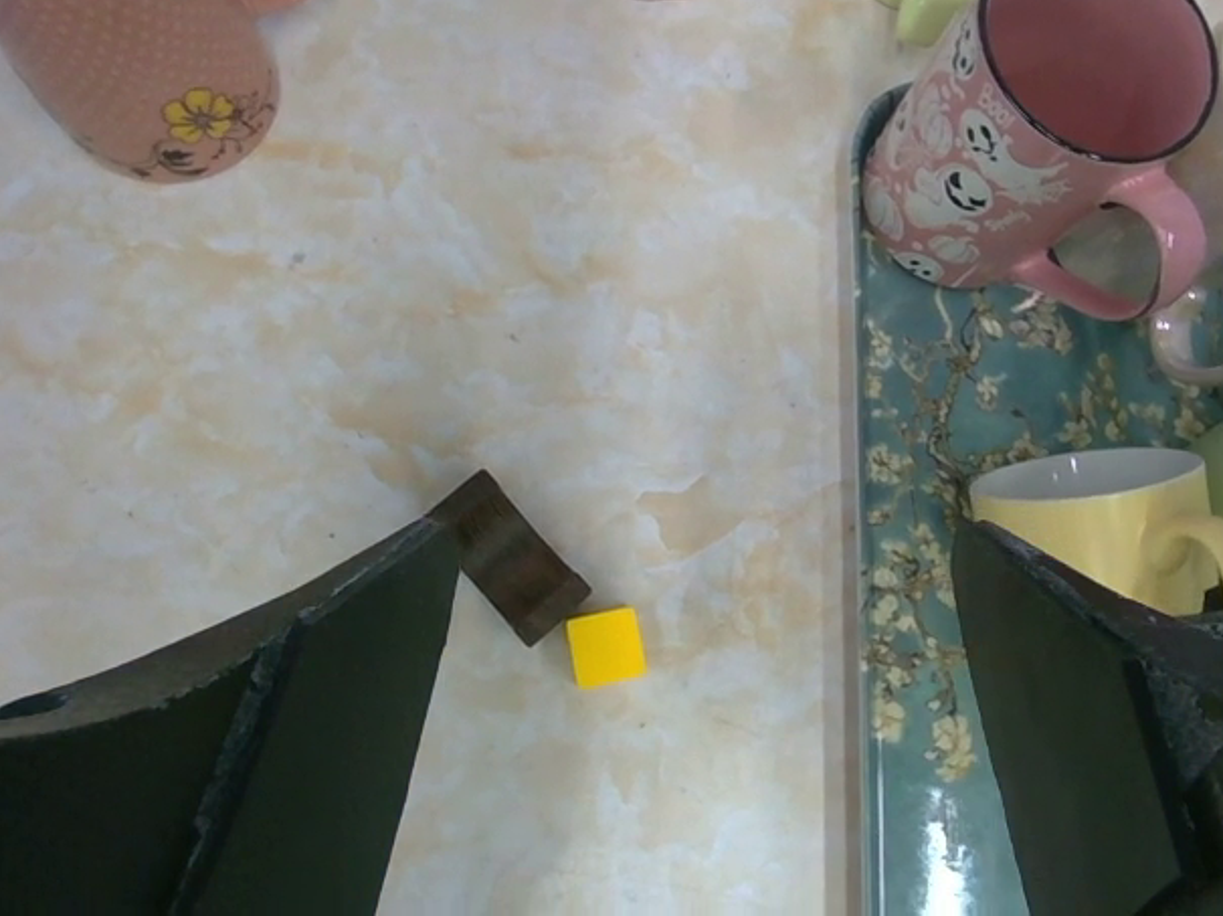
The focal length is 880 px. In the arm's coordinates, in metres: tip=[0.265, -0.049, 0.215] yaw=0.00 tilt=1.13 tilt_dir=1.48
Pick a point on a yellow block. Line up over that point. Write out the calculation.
Yellow block: pixel (607, 648)
Going straight down, the gripper lands at: (610, 605)
Gap right in the picture ≈ -0.001 m
Gap up in the picture ≈ -0.015 m
Picture right, in the arm's axes = (cos(yaw), sin(yaw)) = (cos(0.00), sin(0.00)) = (1.000, 0.000)
Picture up, in the arm's axes = (-sin(yaw), cos(yaw)) = (0.000, 1.000)
Move = gap right × picture right + gap up × picture up = -0.001 × (1.000, 0.000) + (-0.015) × (0.000, 1.000) = (-0.001, -0.015) m
Goal = tip + move = (0.265, -0.049) + (-0.001, -0.015) = (0.264, -0.064) m
Distance to move = √((-0.001)² + (-0.015)²) = 0.015 m
Lined up to begin with (within 0.02 m)? 0.015 < 0.02, so yes
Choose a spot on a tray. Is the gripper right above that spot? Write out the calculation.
Tray: pixel (999, 381)
Going straight down, the gripper lands at: (610, 605)
Gap right in the picture ≈ 0.169 m
Gap up in the picture ≈ 0.100 m
Picture right, in the arm's axes = (cos(yaw), sin(yaw)) = (cos(0.00), sin(0.00)) = (1.000, 0.000)
Picture up, in the arm's axes = (-sin(yaw), cos(yaw)) = (0.000, 1.000)
Move = gap right × picture right + gap up × picture up = 0.169 × (1.000, 0.000) + 0.100 × (0.000, 1.000) = (0.169, 0.100) m
Goal = tip + move = (0.265, -0.049) + (0.169, 0.100) = (0.434, 0.051) m
Distance to move = √(0.169² + 0.100²) = 0.196 m
Lined up (within 0.02 m)? 0.196 ≥ 0.02, so no
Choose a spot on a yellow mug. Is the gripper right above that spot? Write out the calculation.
Yellow mug: pixel (1106, 506)
Going straight down, the gripper lands at: (610, 605)
Gap right in the picture ≈ 0.152 m
Gap up in the picture ≈ 0.029 m
Picture right, in the arm's axes = (cos(yaw), sin(yaw)) = (cos(0.00), sin(0.00)) = (1.000, 0.000)
Picture up, in the arm's axes = (-sin(yaw), cos(yaw)) = (0.000, 1.000)
Move = gap right × picture right + gap up × picture up = 0.152 × (1.000, 0.000) + 0.029 × (0.000, 1.000) = (0.152, 0.029) m
Goal = tip + move = (0.265, -0.049) + (0.152, 0.029) = (0.417, -0.020) m
Distance to move = √(0.152² + 0.029²) = 0.155 m
Lined up (within 0.02 m)? 0.155 ≥ 0.02, so no
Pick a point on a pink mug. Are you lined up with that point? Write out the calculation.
Pink mug: pixel (1060, 98)
Going straight down, the gripper lands at: (610, 605)
Gap right in the picture ≈ 0.169 m
Gap up in the picture ≈ 0.199 m
Picture right, in the arm's axes = (cos(yaw), sin(yaw)) = (cos(0.00), sin(0.00)) = (1.000, 0.000)
Picture up, in the arm's axes = (-sin(yaw), cos(yaw)) = (0.000, 1.000)
Move = gap right × picture right + gap up × picture up = 0.169 × (1.000, 0.000) + 0.199 × (0.000, 1.000) = (0.169, 0.199) m
Goal = tip + move = (0.265, -0.049) + (0.169, 0.199) = (0.434, 0.150) m
Distance to move = √(0.169² + 0.199²) = 0.261 m
Lined up (within 0.02 m)? 0.261 ≥ 0.02, so no
